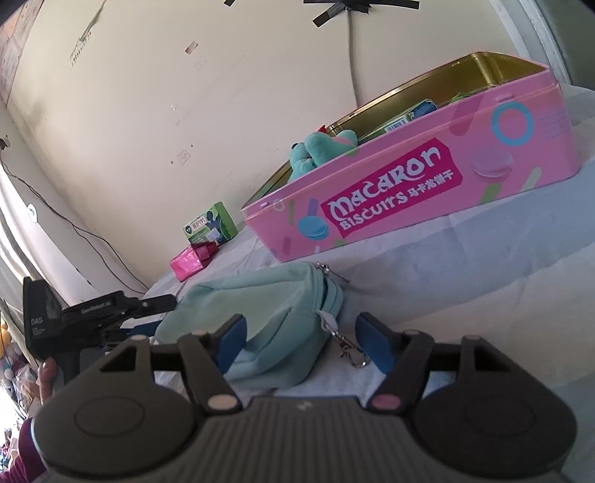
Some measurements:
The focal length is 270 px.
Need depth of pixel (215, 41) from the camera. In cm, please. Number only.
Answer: 41.6
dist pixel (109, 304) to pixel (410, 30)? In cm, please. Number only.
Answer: 60.3
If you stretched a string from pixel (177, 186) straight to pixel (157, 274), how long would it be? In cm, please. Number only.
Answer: 38.2
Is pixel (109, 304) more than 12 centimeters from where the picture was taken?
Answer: yes
